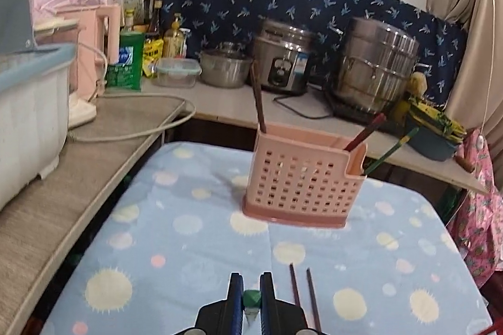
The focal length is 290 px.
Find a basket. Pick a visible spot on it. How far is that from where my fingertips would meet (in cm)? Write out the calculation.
Where the fingertips would meet: pixel (250, 280), depth ≈ 13.1 cm
Basket: pixel (305, 180), depth ≈ 43.0 cm
Forward = object depth − fingertip depth = 43.0 − 13.1 = 29.9 cm
Right of the fingertips ≈ 8.3 cm
Down from the fingertips ≈ -7.4 cm
Straight-line distance = √(forward² + right² + down²) = √(29.9² + 8.3² + (-7.4)²) = 31.9 cm
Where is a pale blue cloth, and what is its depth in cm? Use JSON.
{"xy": [393, 283], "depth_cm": 40.4}
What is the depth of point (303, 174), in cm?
42.4
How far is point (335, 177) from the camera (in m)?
0.429
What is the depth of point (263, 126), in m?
0.395
